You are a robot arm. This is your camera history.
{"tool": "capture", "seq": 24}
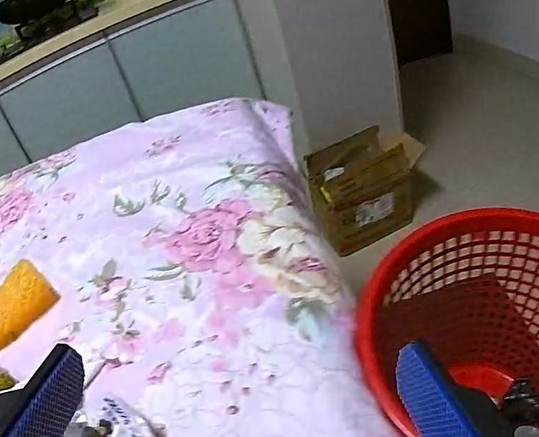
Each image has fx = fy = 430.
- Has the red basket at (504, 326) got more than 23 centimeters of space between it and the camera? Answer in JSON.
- {"result": true}
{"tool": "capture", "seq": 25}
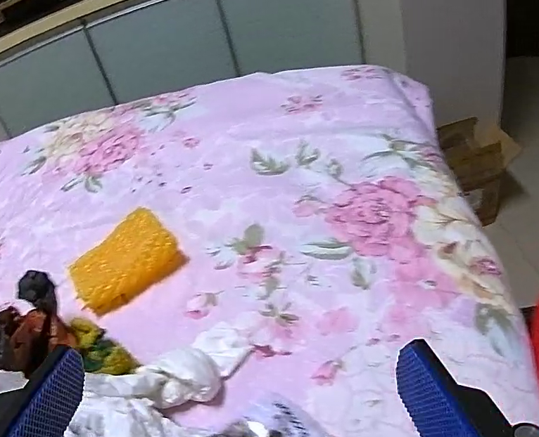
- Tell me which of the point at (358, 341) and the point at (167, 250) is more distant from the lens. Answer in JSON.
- {"result": "point at (167, 250)"}
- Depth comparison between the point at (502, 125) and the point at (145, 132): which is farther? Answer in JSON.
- {"result": "point at (502, 125)"}
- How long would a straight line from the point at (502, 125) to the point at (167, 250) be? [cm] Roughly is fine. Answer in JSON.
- {"result_cm": 163}
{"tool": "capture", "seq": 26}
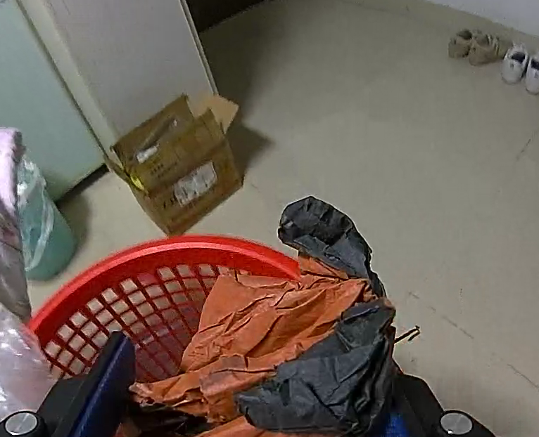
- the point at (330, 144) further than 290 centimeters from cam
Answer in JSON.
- {"result": false}
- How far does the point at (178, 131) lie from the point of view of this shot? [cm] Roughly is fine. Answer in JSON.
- {"result_cm": 103}
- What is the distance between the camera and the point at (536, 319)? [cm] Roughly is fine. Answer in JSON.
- {"result_cm": 80}
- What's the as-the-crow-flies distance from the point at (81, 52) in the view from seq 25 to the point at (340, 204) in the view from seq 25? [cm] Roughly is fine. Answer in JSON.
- {"result_cm": 104}
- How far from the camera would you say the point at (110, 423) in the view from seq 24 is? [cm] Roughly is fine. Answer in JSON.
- {"result_cm": 20}
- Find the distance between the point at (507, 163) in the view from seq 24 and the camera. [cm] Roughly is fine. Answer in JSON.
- {"result_cm": 137}
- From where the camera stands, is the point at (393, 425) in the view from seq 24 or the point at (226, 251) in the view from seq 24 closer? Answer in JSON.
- {"result": "point at (393, 425) in the view from seq 24"}
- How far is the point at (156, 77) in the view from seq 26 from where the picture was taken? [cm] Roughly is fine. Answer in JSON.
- {"result_cm": 106}
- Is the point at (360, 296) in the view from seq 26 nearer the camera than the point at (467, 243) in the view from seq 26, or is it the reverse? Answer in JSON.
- {"result": "point at (360, 296) in the view from seq 26"}
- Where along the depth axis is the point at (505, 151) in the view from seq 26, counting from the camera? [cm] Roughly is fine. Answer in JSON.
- {"result_cm": 112}
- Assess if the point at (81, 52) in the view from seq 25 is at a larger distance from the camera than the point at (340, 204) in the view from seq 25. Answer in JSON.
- {"result": true}
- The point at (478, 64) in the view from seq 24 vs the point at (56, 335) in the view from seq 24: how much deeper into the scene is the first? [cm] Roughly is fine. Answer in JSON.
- {"result_cm": 174}
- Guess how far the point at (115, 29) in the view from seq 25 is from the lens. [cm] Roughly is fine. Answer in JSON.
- {"result_cm": 104}
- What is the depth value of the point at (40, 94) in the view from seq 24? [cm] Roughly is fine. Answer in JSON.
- {"result_cm": 107}
